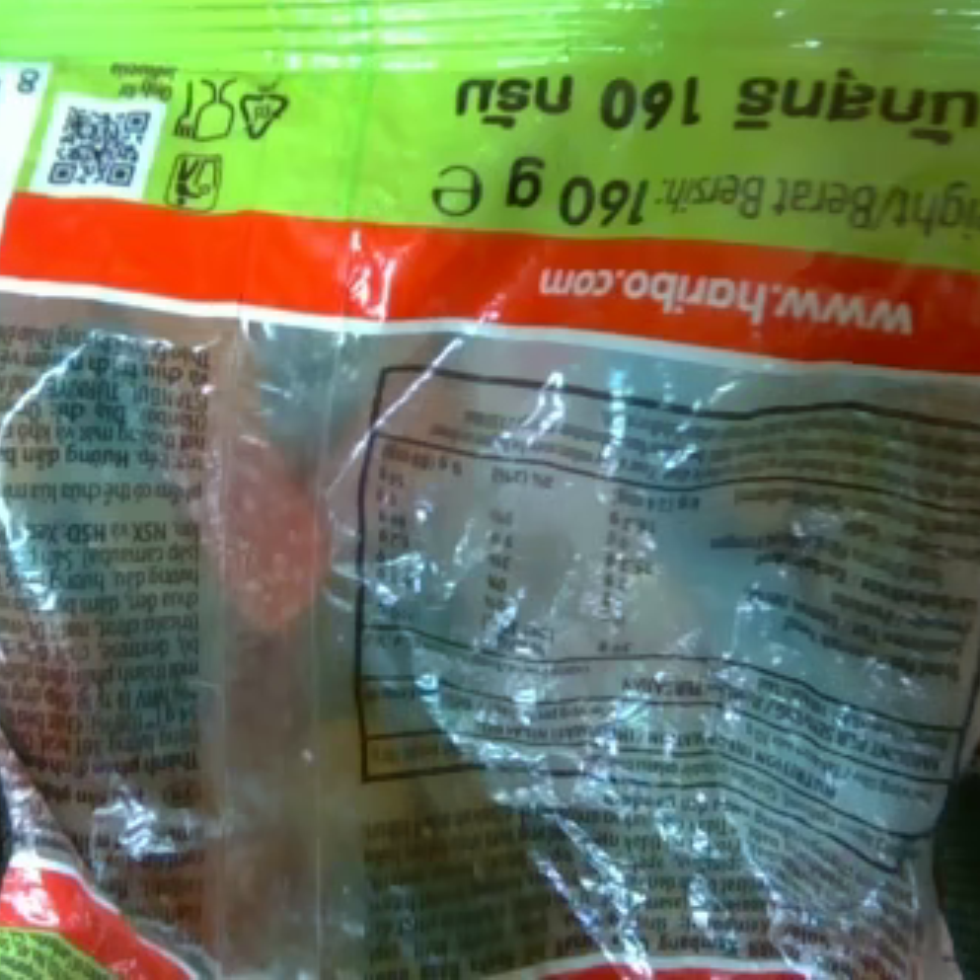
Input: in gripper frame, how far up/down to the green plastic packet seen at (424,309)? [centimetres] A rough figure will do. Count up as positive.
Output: 5
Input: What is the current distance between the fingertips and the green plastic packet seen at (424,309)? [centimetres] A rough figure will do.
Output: 5
